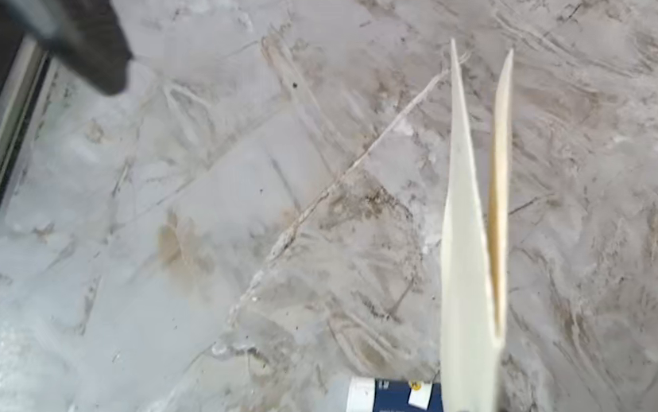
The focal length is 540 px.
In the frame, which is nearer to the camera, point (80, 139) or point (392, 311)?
point (392, 311)

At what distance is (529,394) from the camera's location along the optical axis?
383 millimetres

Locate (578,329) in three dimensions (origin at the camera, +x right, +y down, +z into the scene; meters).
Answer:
(0.198, 0.095, 0.406)

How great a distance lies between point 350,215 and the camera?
1.462 feet

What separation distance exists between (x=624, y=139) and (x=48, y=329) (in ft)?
1.646

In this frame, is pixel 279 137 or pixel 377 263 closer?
pixel 377 263

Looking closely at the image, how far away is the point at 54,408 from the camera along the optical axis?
1.225 ft

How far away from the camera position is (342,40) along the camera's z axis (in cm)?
54.4

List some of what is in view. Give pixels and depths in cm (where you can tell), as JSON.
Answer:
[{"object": "glue stick", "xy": [391, 402], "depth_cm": 35.4}, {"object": "envelope", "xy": [469, 241]}]

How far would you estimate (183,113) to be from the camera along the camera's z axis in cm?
48.4

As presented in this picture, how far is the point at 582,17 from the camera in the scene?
0.613 metres

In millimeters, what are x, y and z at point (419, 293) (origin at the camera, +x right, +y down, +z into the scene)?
(70, 62, 414)

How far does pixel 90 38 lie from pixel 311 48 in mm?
469

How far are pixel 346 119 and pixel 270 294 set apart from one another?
0.536 feet

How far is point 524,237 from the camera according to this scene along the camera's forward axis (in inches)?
17.56

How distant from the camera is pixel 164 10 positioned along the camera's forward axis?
0.540 meters

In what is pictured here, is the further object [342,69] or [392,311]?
[342,69]

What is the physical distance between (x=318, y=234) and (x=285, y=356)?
0.088 meters
